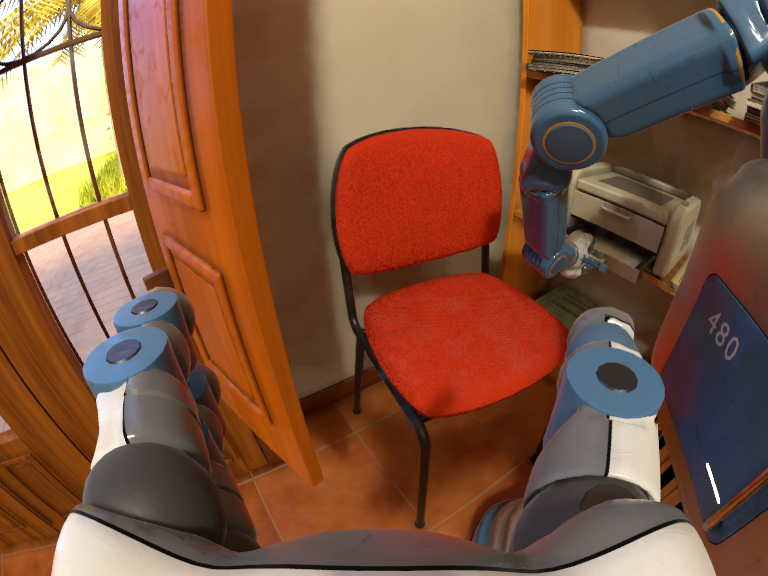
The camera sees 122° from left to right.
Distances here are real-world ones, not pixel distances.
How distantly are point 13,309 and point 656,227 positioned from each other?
1342 millimetres

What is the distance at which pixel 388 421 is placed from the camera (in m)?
1.070

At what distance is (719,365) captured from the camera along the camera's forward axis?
18.6cm

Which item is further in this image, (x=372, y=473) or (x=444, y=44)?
(x=372, y=473)

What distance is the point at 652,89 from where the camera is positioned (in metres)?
0.257

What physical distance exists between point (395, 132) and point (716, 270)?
2.088ft

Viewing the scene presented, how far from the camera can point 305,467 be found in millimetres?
446

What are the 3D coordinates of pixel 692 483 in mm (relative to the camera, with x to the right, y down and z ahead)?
(250, 158, 185)

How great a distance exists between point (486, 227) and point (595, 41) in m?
0.820

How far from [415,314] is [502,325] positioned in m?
0.185

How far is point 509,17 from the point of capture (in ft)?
2.652

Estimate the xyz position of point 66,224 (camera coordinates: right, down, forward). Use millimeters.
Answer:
(-501, -100, 409)

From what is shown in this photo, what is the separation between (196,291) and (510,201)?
976 millimetres

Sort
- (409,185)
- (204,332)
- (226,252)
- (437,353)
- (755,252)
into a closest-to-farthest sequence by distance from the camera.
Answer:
(755,252)
(226,252)
(204,332)
(437,353)
(409,185)

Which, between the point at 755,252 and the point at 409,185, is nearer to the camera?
the point at 755,252

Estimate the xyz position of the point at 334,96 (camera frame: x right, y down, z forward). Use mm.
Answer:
(-105, -408, 692)

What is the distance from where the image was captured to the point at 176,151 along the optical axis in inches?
10.47

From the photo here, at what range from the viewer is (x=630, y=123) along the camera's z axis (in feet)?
1.002

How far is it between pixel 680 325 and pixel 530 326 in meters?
0.462

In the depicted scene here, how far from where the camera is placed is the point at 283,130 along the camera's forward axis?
0.671 meters

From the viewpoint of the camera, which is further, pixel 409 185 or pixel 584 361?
pixel 409 185

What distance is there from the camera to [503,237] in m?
1.247

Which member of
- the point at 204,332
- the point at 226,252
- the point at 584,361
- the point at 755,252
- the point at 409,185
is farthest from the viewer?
the point at 409,185
